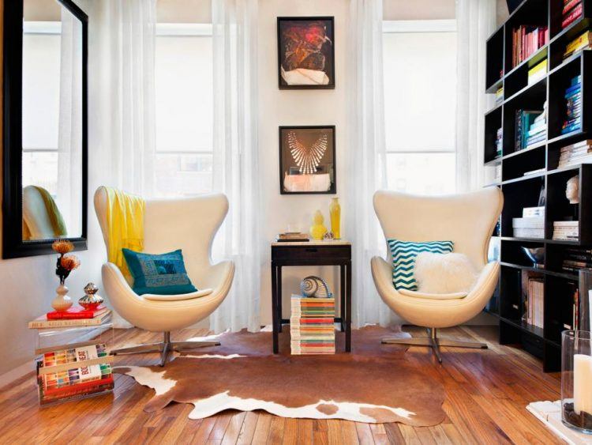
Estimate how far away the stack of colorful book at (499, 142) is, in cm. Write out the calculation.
Edge pixels: (499, 127), (499, 157)
Actual size ≈ 22.2 cm
Apparent size = 157 − 127 = 30 px
Focal length ≈ 400 px
Depth = focal length × actual size ÷ apparent size = 400 × 22.2 ÷ 30 = 296.0 cm
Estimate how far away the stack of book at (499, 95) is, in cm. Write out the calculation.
Edge pixels: (499, 86), (499, 102)
Actual size ≈ 12.0 cm
Apparent size = 102 − 86 = 16 px
Depth = focal length × actual size ÷ apparent size = 400 × 12.0 ÷ 16 = 300.0 cm
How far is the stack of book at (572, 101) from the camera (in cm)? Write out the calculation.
Edge pixels: (573, 77), (571, 132)
Actual size ≈ 30.4 cm
Apparent size = √((573 − 571)² + (132 − 77)²) = 55 px
Depth = focal length × actual size ÷ apparent size = 400 × 30.4 ÷ 55 = 221.1 cm
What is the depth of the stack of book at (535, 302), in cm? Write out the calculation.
Edge pixels: (534, 277), (533, 326)
Actual size ≈ 31.2 cm
Apparent size = √((534 − 533)² + (326 − 277)²) = 49 px
Depth = focal length × actual size ÷ apparent size = 400 × 31.2 ÷ 49 = 254.7 cm
